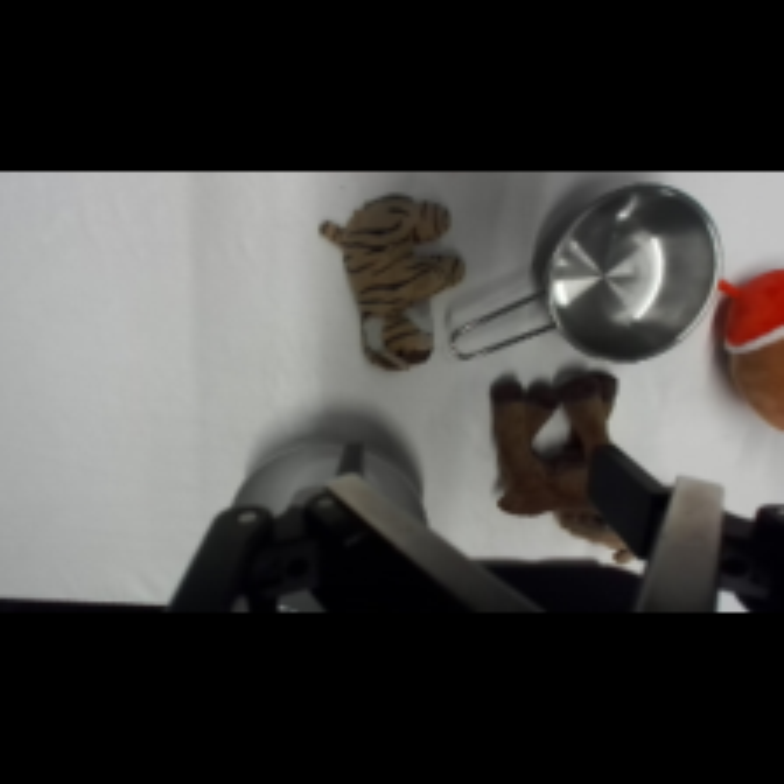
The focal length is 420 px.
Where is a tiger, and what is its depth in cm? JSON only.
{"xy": [393, 271], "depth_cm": 32.5}
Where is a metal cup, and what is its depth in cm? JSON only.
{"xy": [628, 271], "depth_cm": 37.6}
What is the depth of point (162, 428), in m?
0.415
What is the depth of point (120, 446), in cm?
42.0
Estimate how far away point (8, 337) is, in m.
0.387
